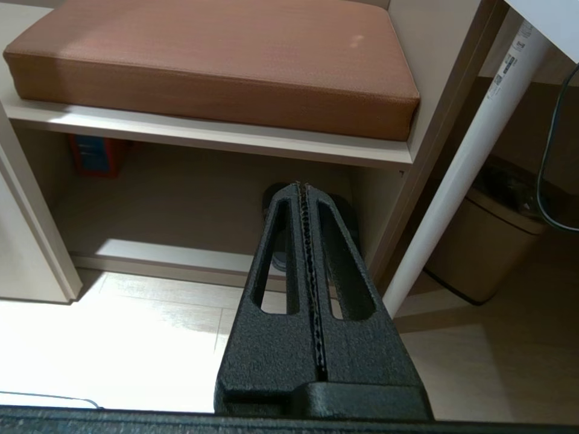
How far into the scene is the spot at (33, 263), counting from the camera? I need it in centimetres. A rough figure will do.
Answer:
~73 cm.
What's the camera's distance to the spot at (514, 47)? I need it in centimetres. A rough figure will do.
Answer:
~45 cm.
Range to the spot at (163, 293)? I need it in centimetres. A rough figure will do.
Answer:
~88 cm.
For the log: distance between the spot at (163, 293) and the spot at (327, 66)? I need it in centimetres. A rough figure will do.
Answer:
~60 cm.
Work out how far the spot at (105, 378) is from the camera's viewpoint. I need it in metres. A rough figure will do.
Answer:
~0.74 m.
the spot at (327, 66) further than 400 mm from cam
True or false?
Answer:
True.
